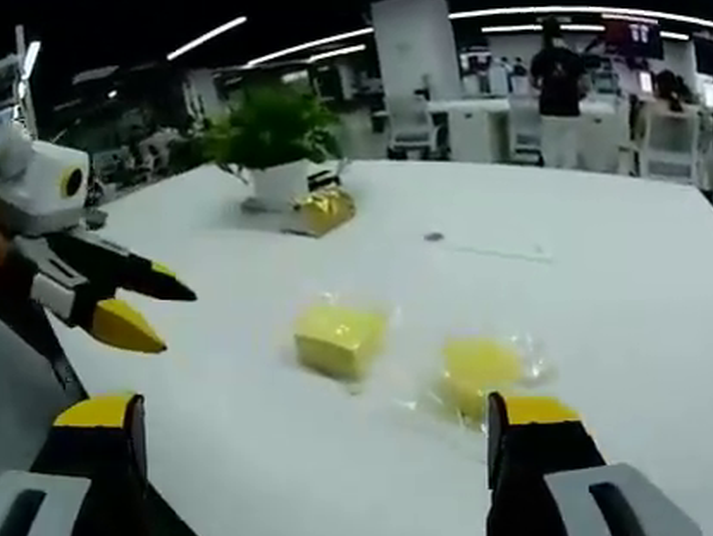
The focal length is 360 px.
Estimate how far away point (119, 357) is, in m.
0.47
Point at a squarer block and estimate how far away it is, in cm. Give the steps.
Pixel: (340, 338)
Endpoints: (295, 335), (377, 349)
Size in the image = √((377 − 295)² + (349 − 335)²) = 83 px
True size ≈ 9.3 cm
Distance = focal length × true size / size in the image = 360 × 9.3 / 83 = 40.3 cm
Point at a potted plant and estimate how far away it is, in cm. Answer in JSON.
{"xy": [276, 142], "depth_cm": 85.7}
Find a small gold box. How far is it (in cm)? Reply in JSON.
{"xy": [321, 211], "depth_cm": 77.0}
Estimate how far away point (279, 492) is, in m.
0.26
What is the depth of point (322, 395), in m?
0.36
